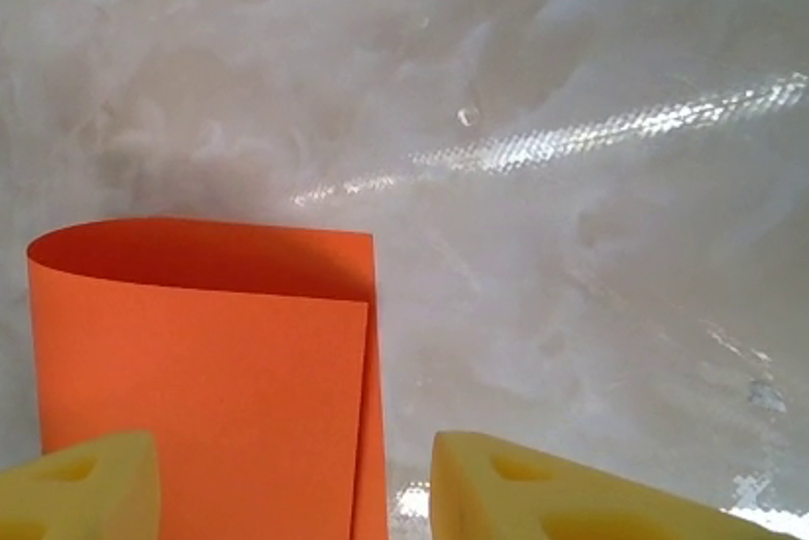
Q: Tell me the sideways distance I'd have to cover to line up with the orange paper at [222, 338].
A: left: 1.4 centimeters
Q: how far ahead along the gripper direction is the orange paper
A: approximately 5.9 centimeters
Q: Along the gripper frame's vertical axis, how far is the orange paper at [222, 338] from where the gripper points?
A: down: 2.6 centimeters
